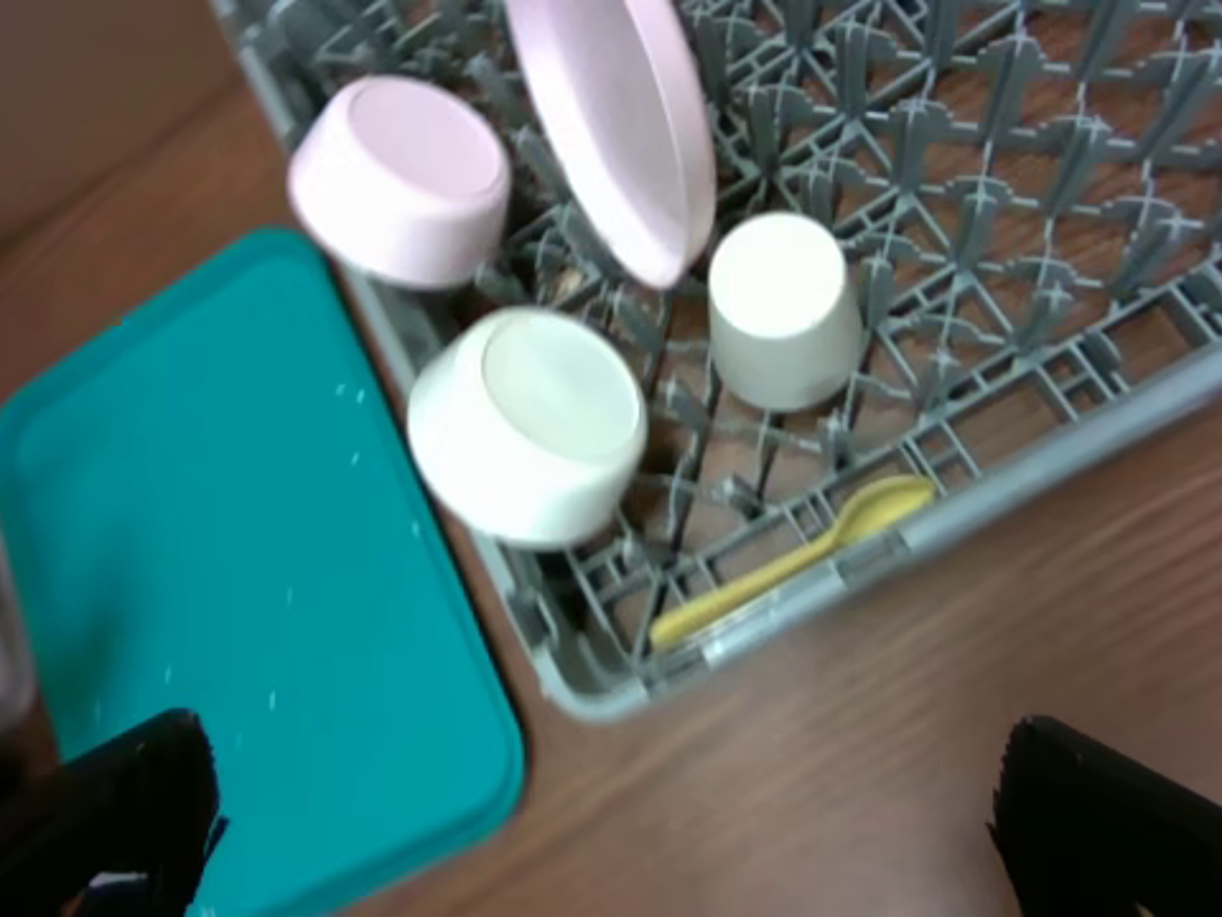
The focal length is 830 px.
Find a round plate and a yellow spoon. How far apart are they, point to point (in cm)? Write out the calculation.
Round plate: pixel (607, 64), depth ≈ 40.0 cm
Yellow spoon: pixel (892, 492), depth ≈ 41.5 cm
Offset across the image ≈ 25.3 cm
Depth offset = 41.5 − 40.0 = 1.5 cm
Total distance = √(offset across the image² + depth offset²) = √(25.3² + 1.5²) = 25.3 cm
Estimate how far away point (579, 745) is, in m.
0.460
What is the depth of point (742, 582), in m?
0.431
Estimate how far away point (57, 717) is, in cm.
55.8
